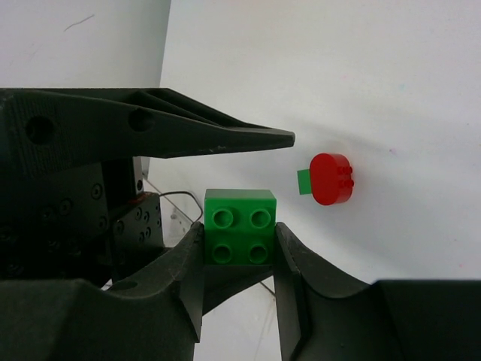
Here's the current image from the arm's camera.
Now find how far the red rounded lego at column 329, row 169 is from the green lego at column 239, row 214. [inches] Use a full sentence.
The segment joining the green lego at column 239, row 214 and the red rounded lego at column 329, row 169 has a length of 9.5 inches.

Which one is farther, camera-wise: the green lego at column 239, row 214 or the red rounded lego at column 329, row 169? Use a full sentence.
Of the green lego at column 239, row 214 and the red rounded lego at column 329, row 169, the more remote from the camera is the red rounded lego.

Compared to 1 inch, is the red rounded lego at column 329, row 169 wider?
Yes.

